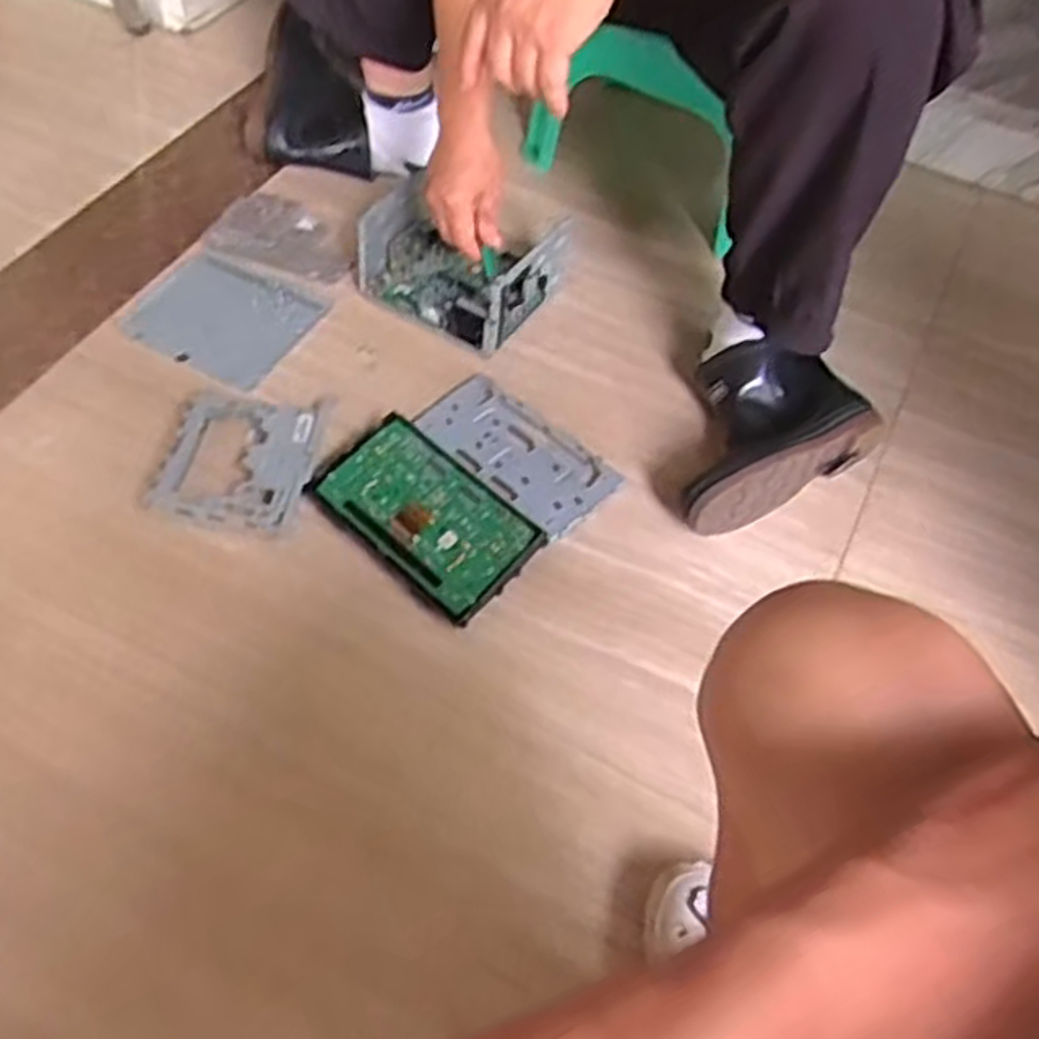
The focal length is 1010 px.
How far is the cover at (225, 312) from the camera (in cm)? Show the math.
Opposite edges: (122, 327), (326, 305)
Real size ≈ 22.2 cm
Size in pixels = sqrt((326 - 122)^2 + (327 - 305)^2) = 205 px
Depth = focal length * real size / size in pixels = 1010 * 22.2 / 205 = 109.4 cm
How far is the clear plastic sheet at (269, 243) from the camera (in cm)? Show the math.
Opposite edges: (209, 228), (351, 271)
Real size ≈ 17.4 cm
Size in pixels = sqrt((351 - 209)^2 + (271 - 228)^2) = 148 px
Depth = focal length * real size / size in pixels = 1010 * 17.4 / 148 = 118.7 cm
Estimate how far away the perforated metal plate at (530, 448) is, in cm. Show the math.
Opposite edges: (447, 392), (591, 512)
Real size ≈ 18.6 cm
Size in pixels = sqrt((591 - 447)^2 + (512 - 392)^2) = 187 px
Depth = focal length * real size / size in pixels = 1010 * 18.6 / 187 = 100.5 cm
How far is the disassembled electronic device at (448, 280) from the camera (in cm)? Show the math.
Opposite edges: (358, 220), (556, 289)
Real size ≈ 23.2 cm
Size in pixels = sqrt((556 - 358)^2 + (289 - 220)^2) = 210 px
Depth = focal length * real size / size in pixels = 1010 * 23.2 / 210 = 111.6 cm
